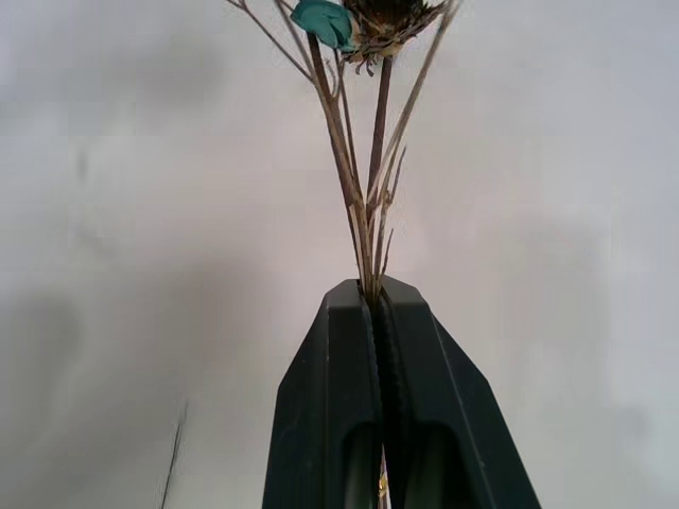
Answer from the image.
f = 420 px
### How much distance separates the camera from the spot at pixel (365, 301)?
From the lens, the spot at pixel (365, 301) is about 8.3 cm away.

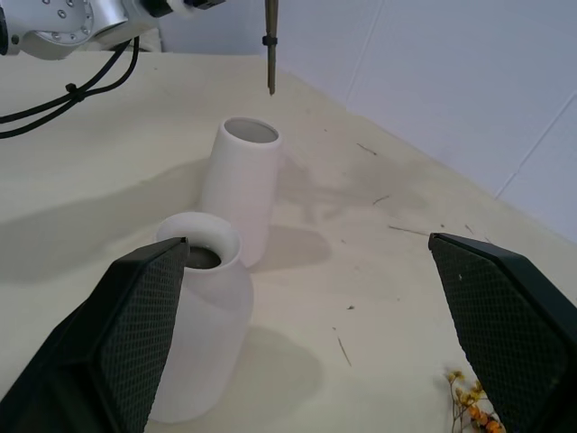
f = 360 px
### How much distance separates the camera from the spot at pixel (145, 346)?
From the lens, the spot at pixel (145, 346) is about 7.2 cm away.

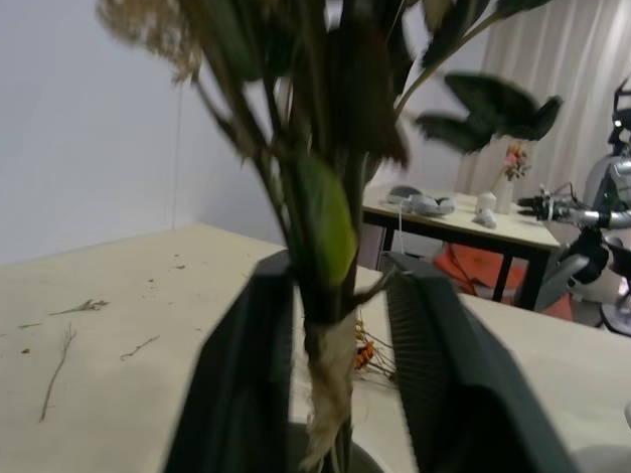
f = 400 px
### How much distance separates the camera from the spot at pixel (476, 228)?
From the lens, the spot at pixel (476, 228) is about 115.8 cm away.

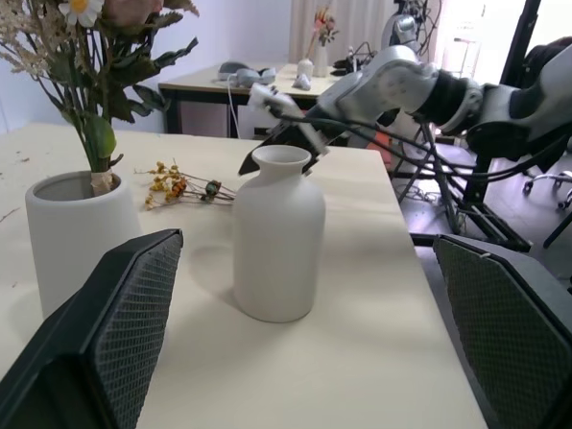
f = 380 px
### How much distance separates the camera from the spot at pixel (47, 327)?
From the lens, the spot at pixel (47, 327) is about 6.1 cm away.

